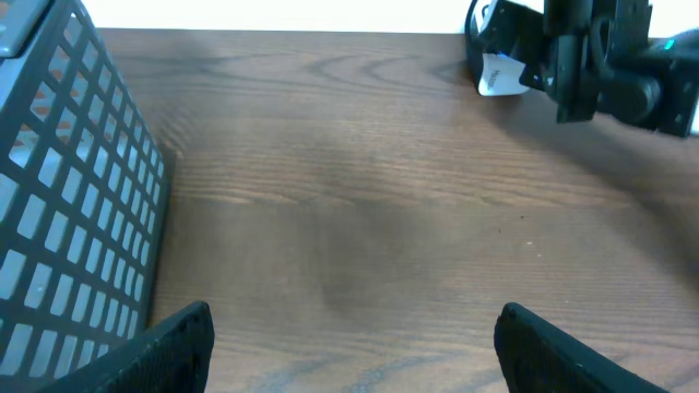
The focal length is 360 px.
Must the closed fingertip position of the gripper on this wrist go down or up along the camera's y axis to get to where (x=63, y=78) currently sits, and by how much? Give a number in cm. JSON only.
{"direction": "up", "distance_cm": 12.1}

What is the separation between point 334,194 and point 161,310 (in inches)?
9.57

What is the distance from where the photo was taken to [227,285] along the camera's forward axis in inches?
16.14

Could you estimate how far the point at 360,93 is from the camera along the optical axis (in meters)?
0.557

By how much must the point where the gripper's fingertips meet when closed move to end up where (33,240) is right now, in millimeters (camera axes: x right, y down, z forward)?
(-200, -6, 126)

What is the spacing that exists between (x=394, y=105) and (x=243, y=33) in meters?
0.310

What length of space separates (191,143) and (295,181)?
0.166 m

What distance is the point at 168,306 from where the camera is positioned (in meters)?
0.398

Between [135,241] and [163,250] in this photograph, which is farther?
[163,250]

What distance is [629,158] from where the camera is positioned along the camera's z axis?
1.648 ft

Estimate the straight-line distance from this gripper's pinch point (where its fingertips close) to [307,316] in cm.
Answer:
31.9

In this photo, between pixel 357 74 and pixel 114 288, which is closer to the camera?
pixel 114 288

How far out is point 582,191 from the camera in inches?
18.74

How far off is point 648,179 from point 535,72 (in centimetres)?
24.3

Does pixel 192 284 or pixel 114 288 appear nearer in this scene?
pixel 114 288

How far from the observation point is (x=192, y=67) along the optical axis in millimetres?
583

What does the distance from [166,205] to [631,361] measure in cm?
57.1

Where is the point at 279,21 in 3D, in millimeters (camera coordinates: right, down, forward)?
(-130, -311, 624)

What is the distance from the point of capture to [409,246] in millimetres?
436

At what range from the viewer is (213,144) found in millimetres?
507

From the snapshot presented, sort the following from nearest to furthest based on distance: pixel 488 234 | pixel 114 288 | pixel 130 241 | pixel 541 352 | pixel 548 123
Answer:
pixel 541 352
pixel 114 288
pixel 130 241
pixel 488 234
pixel 548 123

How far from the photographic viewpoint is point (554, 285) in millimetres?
414

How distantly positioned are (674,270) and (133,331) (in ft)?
2.010

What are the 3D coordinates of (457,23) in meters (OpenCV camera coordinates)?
(0.183, -0.305, 0.619)

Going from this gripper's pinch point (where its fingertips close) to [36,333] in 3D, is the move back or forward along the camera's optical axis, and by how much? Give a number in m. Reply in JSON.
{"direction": "forward", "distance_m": 0.127}

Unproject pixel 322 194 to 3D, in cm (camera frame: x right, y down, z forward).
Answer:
(-3.9, -0.3, 46.9)

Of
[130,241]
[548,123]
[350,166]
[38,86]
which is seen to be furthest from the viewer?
[548,123]
